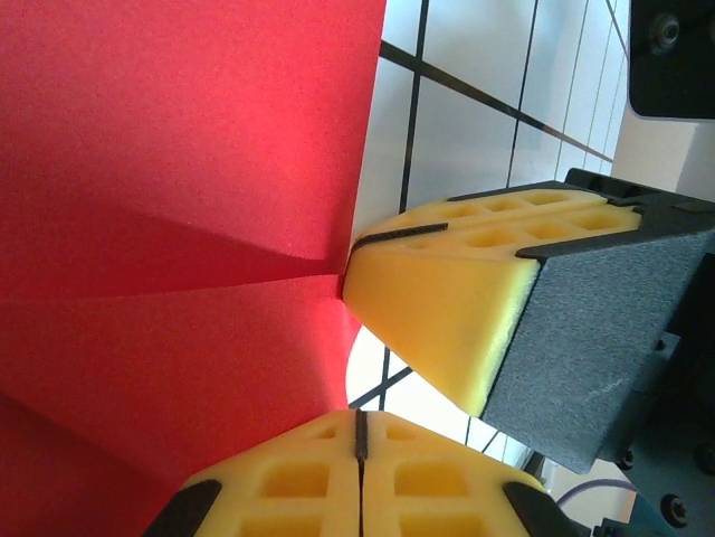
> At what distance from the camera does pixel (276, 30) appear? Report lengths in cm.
roughly 8.2 centimeters
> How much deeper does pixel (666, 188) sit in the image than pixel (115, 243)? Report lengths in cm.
roughly 48.3 centimeters
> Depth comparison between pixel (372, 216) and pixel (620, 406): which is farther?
pixel (372, 216)
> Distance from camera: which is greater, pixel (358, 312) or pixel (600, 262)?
pixel (358, 312)
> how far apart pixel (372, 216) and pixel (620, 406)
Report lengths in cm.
roughly 7.4 centimeters
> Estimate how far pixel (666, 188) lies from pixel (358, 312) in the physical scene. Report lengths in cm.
roughly 60.3 centimeters
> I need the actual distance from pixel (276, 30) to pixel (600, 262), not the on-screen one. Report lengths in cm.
roughly 7.4 centimeters
